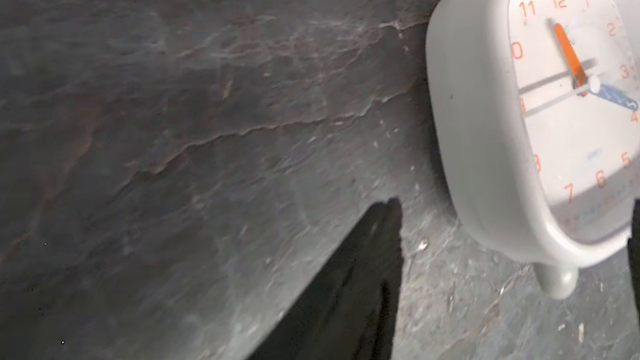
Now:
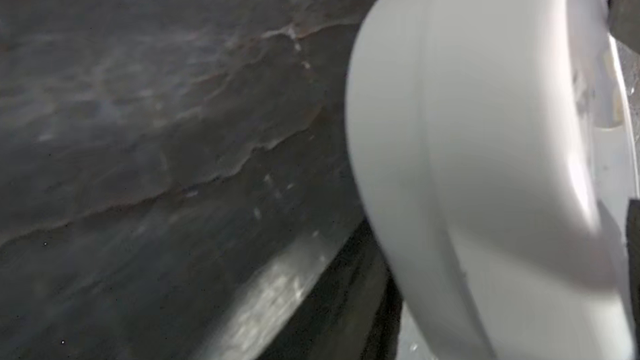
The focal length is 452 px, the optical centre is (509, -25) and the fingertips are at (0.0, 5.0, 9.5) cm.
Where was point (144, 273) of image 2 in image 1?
[312, 167]
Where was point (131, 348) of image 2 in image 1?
[306, 213]
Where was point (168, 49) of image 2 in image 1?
[326, 29]
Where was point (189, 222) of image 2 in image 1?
[337, 141]
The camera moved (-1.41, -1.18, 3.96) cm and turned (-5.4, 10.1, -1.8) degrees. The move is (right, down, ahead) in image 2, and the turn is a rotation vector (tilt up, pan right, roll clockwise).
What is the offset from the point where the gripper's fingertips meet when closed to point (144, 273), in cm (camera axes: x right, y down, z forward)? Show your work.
Match in image 1: (312, 167)
Lens distortion: small
Without the rotation = (312, 167) rotated by (5.4, -10.1, 1.8) degrees = (212, 127)
Shift in y = 127 - 273 = -146 px
Pixels from centre = 127 - (-25) = 152 px
Depth = (focal length * move down - pixels from centre * move ahead) / shift = (452 * (-1.18) - 152 * 3.96) / (-146) = (-533.36 - 601.92) / (-146) = -1135.28 / (-146) = 7.8 cm
Right of the camera: about -6.4 cm
Down from the camera: about 4.9 cm
Offset = (right, down, depth) - fingertips = (-6.4, 4.9, 7.8) - (0.0, 5.0, 9.5) = (-6.4, -0.1, -1.7) cm
Between the fingers? no
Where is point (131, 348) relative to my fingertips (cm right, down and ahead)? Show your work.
Match in image 1: (306, 213)
Lens distortion: small
Without the rotation = (306, 213) rotated by (5.4, -10.1, 1.8) degrees = (206, 174)
Shift in y = 174 - 348 = -174 px
Pixels from centre = 174 - (-25) = 199 px
Depth = (focal length * move down - pixels from centre * move ahead) / shift = (452 * (-1.18) - 199 * 3.96) / (-174) = (-533.36 - 788.04) / (-174) = -1321.4 / (-174) = 7.6 cm
Right of the camera: about -6.4 cm
Down from the camera: about 5.9 cm
Offset = (right, down, depth) - fingertips = (-6.4, 5.9, 7.6) - (0.0, 5.0, 9.5) = (-6.4, 0.9, -1.9) cm
Between the fingers? no
